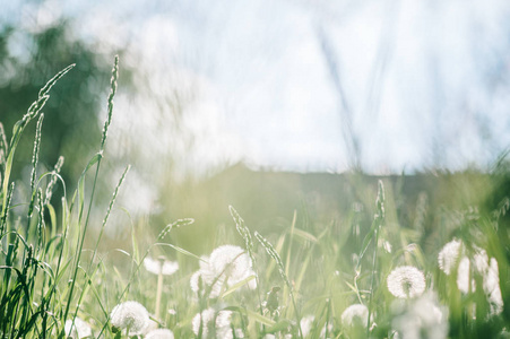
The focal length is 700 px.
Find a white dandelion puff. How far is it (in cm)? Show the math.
Pixel: (406, 281)
Opposite edges: (387, 281), (425, 284)
Size in pixels = √((425 - 387)² + (284 - 281)²) = 38 px
Actual size ≈ 4.1 cm
Depth = focal length · actual size / size in pixels = 700 · 4.1 / 38 = 75.5 cm
